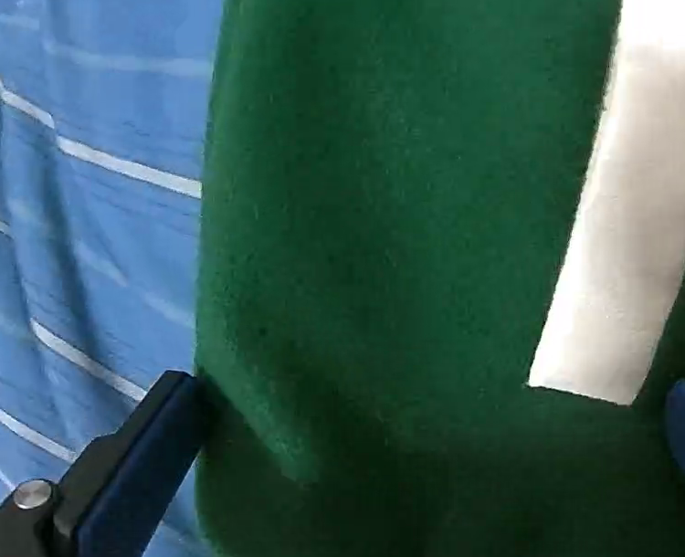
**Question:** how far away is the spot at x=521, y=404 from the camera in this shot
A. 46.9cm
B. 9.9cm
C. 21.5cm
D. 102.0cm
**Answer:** B.

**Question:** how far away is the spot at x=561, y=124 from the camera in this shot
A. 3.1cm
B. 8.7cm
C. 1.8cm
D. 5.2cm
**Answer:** B.

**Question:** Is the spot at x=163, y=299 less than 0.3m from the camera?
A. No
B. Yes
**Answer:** B.

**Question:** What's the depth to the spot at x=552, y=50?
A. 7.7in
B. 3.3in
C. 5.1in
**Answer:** B.

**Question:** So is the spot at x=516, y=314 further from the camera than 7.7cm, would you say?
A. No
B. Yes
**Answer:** B.

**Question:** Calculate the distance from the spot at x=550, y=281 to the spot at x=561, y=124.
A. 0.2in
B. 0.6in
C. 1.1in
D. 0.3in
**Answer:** C.

